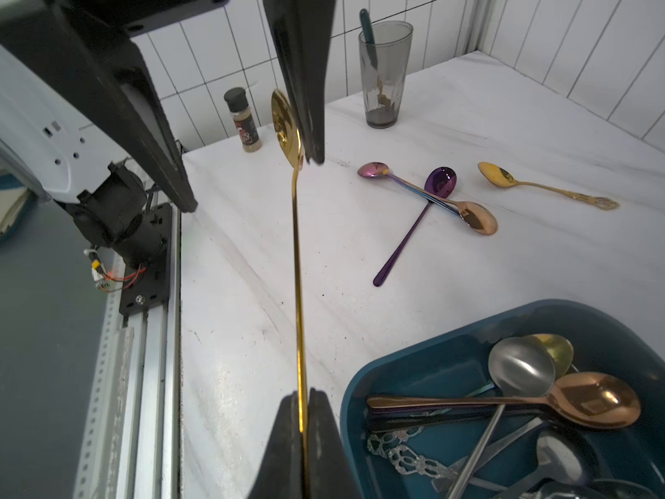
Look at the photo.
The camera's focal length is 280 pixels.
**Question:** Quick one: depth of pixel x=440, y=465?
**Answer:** 25.4 cm

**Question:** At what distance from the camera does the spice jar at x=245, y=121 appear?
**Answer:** 51.3 cm

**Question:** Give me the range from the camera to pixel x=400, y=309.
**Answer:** 34.3 cm

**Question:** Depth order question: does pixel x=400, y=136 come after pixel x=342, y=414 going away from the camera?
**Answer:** yes

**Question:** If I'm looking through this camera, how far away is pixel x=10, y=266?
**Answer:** 45.2 cm

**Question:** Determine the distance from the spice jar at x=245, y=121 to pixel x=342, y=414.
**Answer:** 48.4 cm

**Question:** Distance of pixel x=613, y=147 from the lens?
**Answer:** 45.0 cm

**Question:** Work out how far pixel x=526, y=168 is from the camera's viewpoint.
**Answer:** 44.7 cm

